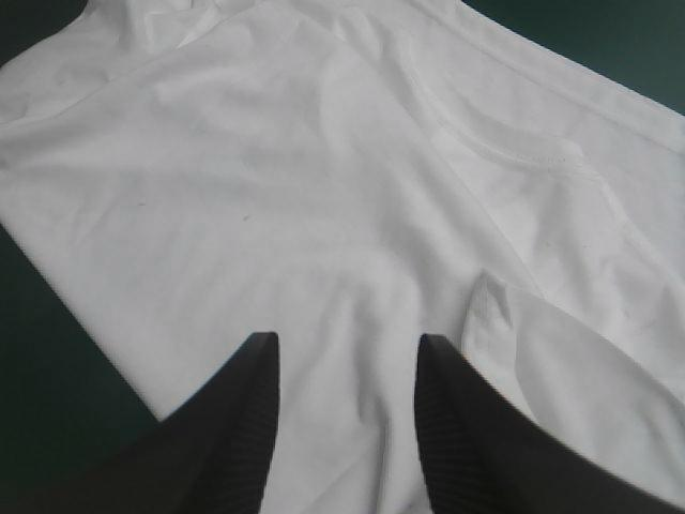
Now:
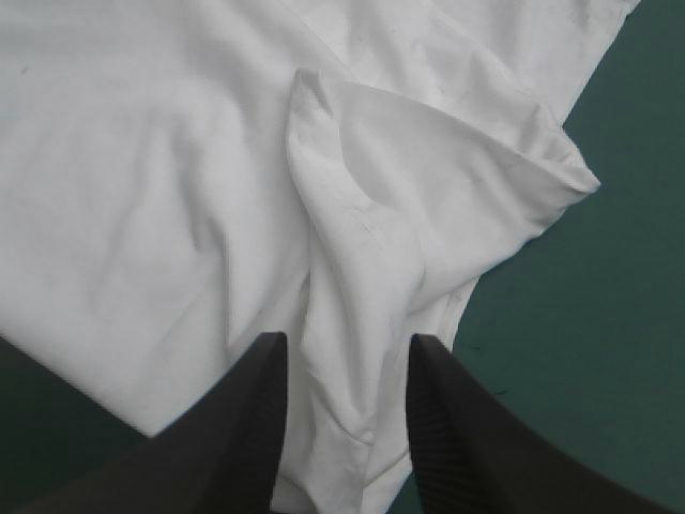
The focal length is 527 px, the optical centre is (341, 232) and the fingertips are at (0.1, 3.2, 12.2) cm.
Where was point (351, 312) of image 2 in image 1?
out of view
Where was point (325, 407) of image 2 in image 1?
out of view
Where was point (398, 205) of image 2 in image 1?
[566, 434]
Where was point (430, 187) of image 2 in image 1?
[603, 428]
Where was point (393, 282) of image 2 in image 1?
out of view
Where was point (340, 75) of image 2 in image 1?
[525, 285]
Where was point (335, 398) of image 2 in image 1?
out of view
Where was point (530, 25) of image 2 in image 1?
out of view
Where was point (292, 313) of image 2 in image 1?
out of view
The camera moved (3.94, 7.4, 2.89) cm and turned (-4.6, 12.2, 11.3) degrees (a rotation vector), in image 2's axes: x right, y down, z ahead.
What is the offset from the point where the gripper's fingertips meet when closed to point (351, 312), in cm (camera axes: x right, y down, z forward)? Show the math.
Match in image 1: out of view, so can't triangulate
Depth by eye ≈ 21.9 cm
Right of the camera = (x - centre x) × depth / focal length = (351 - 341) × 21.9 / 527 = 0.4 cm
Down from the camera = (y - centre y) × depth / focal length = (312 - 232) × 21.9 / 527 = 3.3 cm
From the fingertips = (right, down, depth) - fingertips = (0.4, 3.3, 21.9) - (0.1, 3.2, 12.2) = (0.3, 0.1, 9.7) cm
Would closing now pinch that exact spot? no
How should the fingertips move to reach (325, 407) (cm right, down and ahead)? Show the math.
Match in image 1: out of view, so can't triangulate
Depth by eye ≈ 20.6 cm
Right of the camera = (x - centre x) × depth / focal length = (325 - 341) × 20.6 / 527 = -0.6 cm
Down from the camera = (y - centre y) × depth / focal length = (407 - 232) × 20.6 / 527 = 6.8 cm
From the fingertips = (right, down, depth) - fingertips = (-0.6, 6.8, 20.6) - (0.1, 3.2, 12.2) = (-0.7, 3.6, 8.4) cm
Would closing now pinch that exact spot? no
